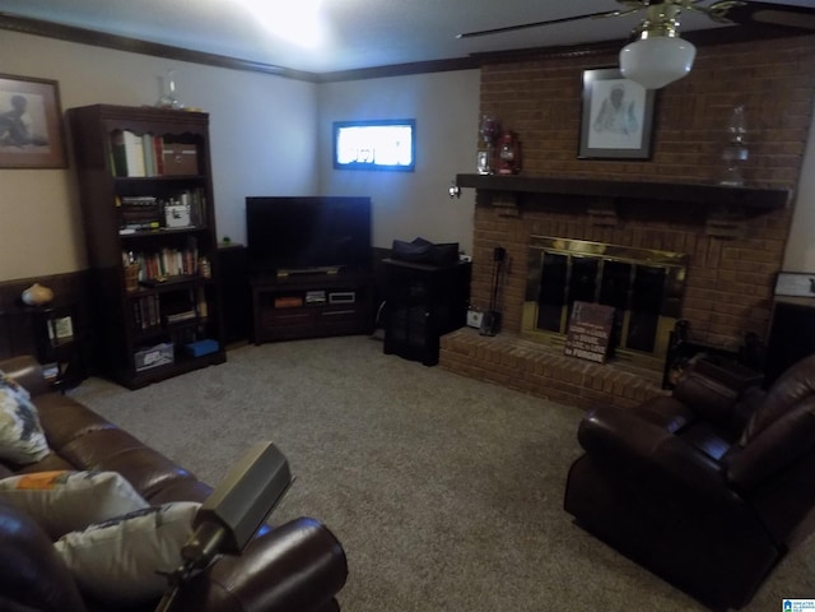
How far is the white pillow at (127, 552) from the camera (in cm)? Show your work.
Opposite edges: (56, 551), (201, 504)
True span ≈ 32.4 cm
Span in the image = √((201 - 56)² + (551 - 504)²) = 152 px
Focal length ≈ 530 px
Distance from the camera = focal length · true span / span in the image = 530 · 32.4 / 152 = 113.0 cm
